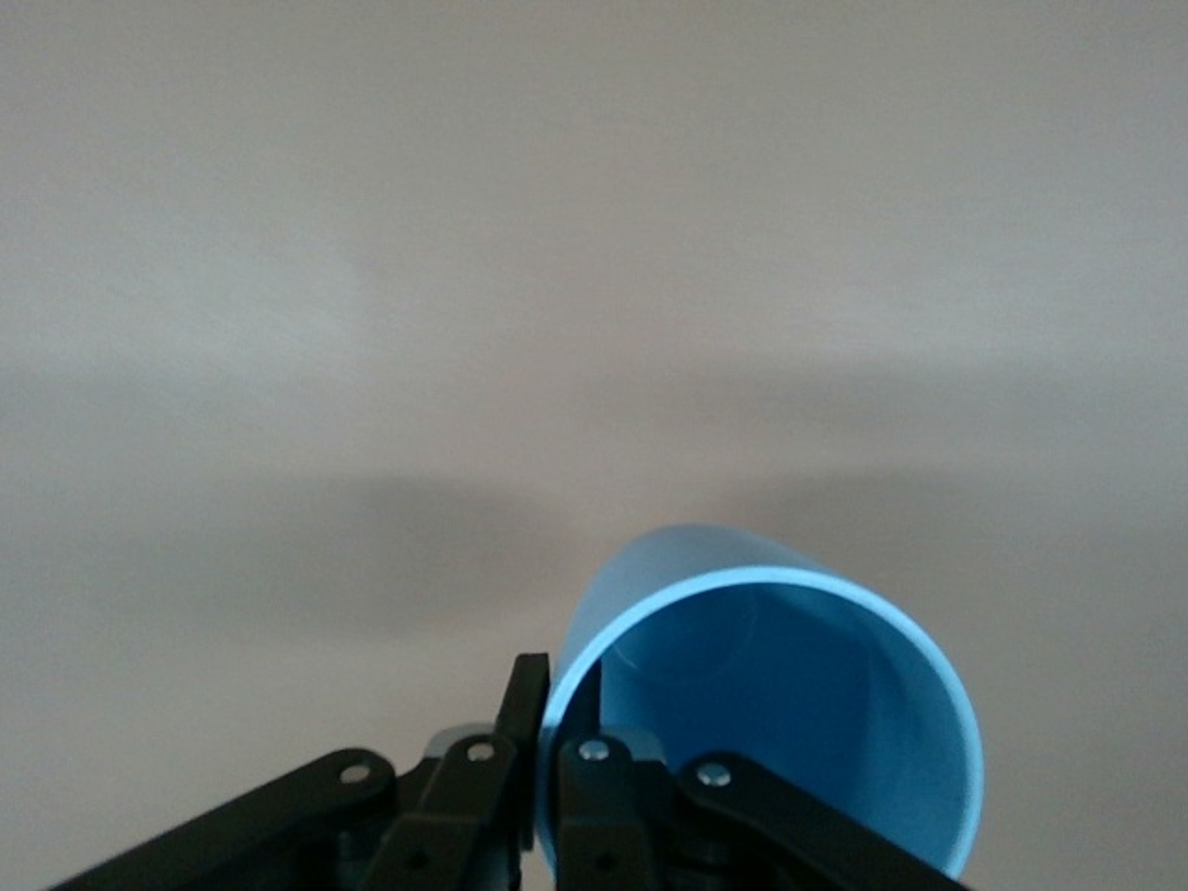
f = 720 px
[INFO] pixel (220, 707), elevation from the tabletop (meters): 0.00
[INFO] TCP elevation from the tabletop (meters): 0.18
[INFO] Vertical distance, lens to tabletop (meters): 0.33
